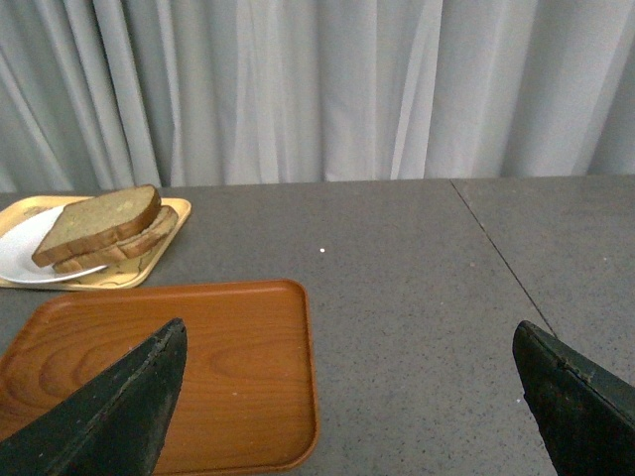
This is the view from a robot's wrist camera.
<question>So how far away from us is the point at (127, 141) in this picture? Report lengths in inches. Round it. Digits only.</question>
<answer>27</answer>
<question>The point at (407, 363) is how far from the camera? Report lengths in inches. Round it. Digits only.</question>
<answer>15</answer>
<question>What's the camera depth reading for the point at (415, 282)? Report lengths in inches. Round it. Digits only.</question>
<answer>19</answer>
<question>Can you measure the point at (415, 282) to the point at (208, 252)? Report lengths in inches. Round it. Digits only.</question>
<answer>11</answer>
